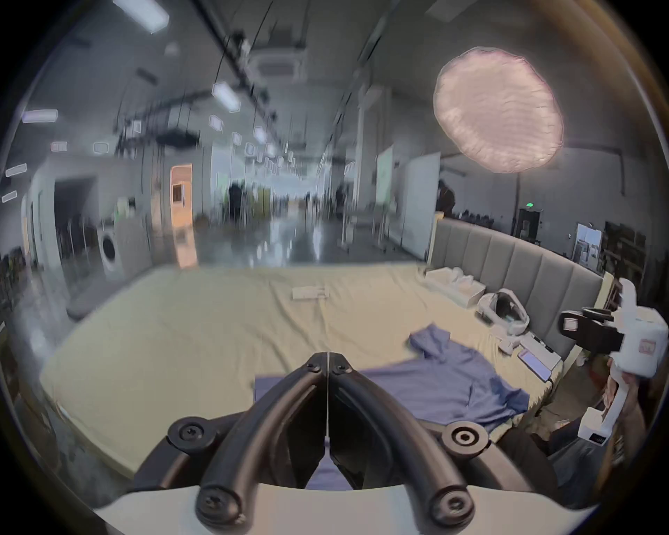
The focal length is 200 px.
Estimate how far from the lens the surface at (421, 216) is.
309.4 centimetres
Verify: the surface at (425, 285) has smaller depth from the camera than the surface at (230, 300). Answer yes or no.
no
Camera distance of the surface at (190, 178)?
532.3 centimetres
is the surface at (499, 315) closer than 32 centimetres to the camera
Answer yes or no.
no
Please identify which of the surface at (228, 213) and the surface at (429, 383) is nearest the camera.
the surface at (429, 383)
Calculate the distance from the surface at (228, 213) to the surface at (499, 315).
722.7 centimetres
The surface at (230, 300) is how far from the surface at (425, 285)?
96.7 centimetres
